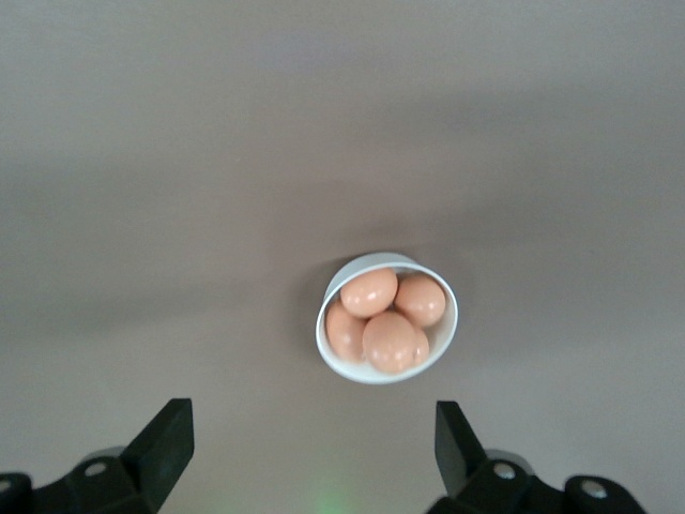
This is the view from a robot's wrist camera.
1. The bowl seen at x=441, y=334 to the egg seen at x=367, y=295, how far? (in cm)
8.2 centimetres
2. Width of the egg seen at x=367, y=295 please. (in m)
0.033 metres
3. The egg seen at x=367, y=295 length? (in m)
0.047 metres
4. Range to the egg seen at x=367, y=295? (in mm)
318 millimetres
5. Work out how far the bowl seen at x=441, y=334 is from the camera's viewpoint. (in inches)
13.9 inches
